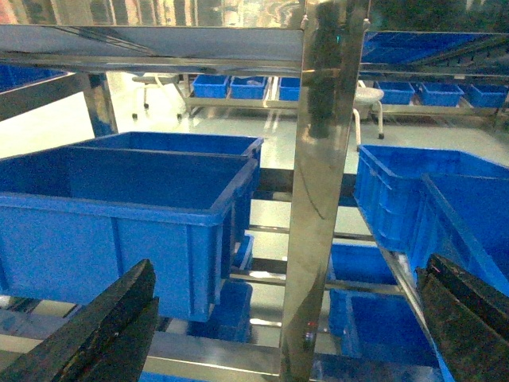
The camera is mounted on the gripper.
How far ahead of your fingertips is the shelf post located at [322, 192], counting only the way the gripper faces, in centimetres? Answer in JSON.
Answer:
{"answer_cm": 14.9}
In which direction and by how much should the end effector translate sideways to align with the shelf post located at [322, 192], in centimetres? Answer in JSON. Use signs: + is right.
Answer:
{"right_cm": 4.1}
